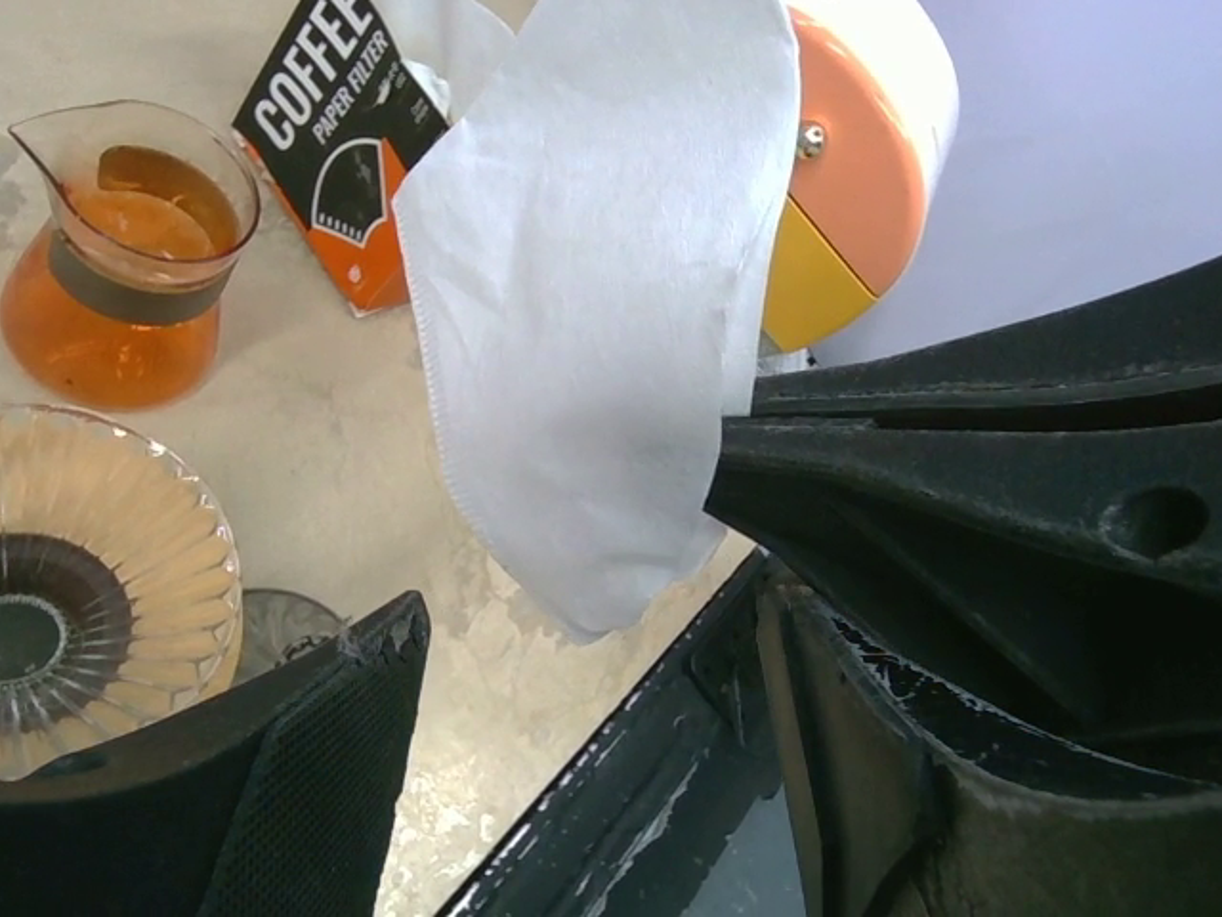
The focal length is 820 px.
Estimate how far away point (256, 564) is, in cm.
41.4
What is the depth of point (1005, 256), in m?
0.683
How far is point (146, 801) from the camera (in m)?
0.064
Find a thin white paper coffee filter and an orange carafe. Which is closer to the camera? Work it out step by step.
Thin white paper coffee filter: at (589, 209), depth ≈ 13.3 cm
Orange carafe: at (115, 285), depth ≈ 31.8 cm
Depths: 13.3 < 31.8
Answer: thin white paper coffee filter
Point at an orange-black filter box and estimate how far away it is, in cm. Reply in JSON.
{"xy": [340, 123], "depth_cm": 44.3}
